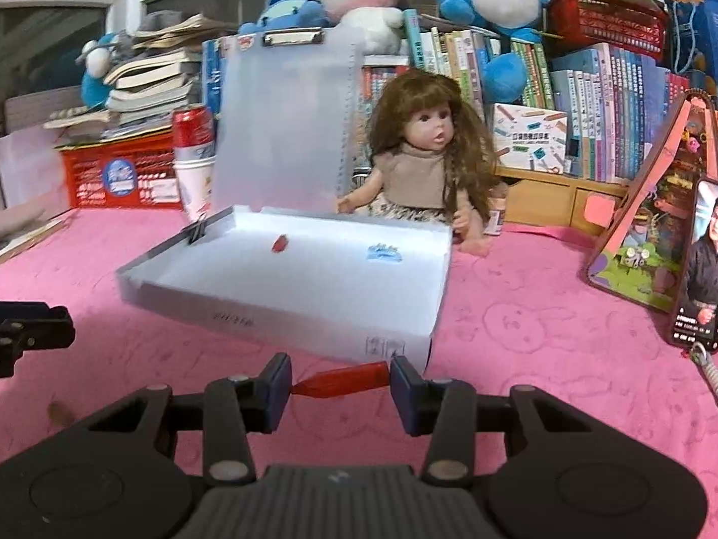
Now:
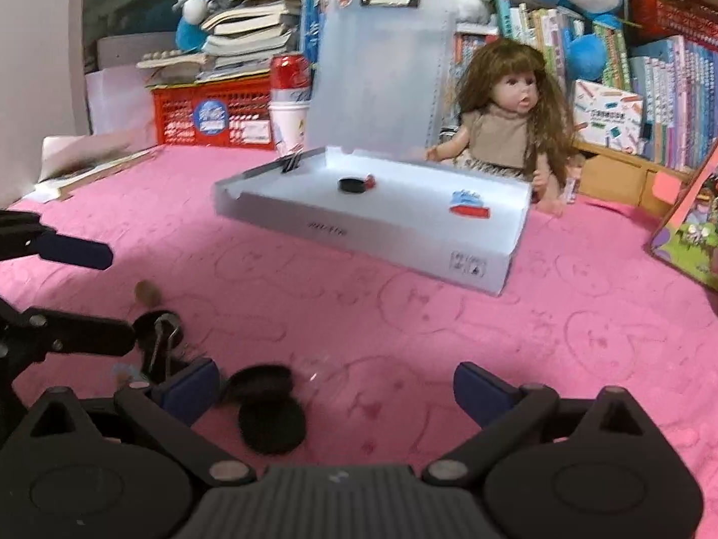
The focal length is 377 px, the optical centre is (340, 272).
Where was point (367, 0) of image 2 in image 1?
[269, 40]
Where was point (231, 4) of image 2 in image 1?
[134, 53]
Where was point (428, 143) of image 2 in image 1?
[339, 191]
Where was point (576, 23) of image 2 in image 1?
[492, 42]
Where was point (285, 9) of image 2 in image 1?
[185, 57]
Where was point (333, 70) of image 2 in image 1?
[237, 120]
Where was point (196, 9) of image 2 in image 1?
[99, 61]
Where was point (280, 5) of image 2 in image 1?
[181, 53]
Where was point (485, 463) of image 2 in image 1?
on the gripper
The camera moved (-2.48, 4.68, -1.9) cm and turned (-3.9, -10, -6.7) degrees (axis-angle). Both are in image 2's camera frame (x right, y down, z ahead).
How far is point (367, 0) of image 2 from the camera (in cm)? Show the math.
Match in image 1: (269, 40)
Lens distortion: too large to triangulate
Estimated depth ≈ 49.9 cm
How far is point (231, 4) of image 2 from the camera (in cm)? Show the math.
Match in image 1: (134, 53)
Lens distortion: too large to triangulate
Estimated depth ≈ 64.5 cm
